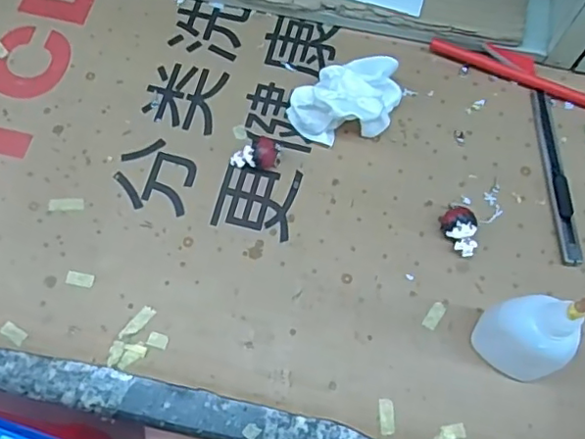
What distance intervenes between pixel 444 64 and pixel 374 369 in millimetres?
220

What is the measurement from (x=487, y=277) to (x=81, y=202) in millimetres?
254

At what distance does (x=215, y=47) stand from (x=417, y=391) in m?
0.265

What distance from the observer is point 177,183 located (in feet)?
1.219

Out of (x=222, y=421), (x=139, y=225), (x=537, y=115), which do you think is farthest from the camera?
(x=537, y=115)

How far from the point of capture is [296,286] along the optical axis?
349mm

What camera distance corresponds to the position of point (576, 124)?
400mm

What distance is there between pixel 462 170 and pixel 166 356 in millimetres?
219

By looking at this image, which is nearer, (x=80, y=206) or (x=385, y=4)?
(x=80, y=206)

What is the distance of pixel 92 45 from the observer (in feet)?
1.337

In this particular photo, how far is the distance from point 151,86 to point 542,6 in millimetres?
282

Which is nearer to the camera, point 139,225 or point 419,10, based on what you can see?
point 139,225

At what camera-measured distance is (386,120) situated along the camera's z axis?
14.91 inches

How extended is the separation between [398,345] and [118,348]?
0.161 metres

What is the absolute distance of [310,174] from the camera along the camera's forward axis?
0.377 m

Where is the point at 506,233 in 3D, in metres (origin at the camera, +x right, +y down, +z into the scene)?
(0.134, 0.009, 0.368)

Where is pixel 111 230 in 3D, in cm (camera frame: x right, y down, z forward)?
(-11.1, 0.7, 35.7)

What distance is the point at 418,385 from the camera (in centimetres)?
33.2

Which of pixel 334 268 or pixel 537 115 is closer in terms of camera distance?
pixel 334 268

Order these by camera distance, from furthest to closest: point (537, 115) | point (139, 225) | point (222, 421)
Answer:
point (537, 115) → point (139, 225) → point (222, 421)

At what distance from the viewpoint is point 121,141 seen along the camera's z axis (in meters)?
0.380

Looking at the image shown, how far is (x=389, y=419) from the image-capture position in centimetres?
32.4

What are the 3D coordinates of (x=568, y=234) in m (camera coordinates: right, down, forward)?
(0.172, 0.009, 0.366)
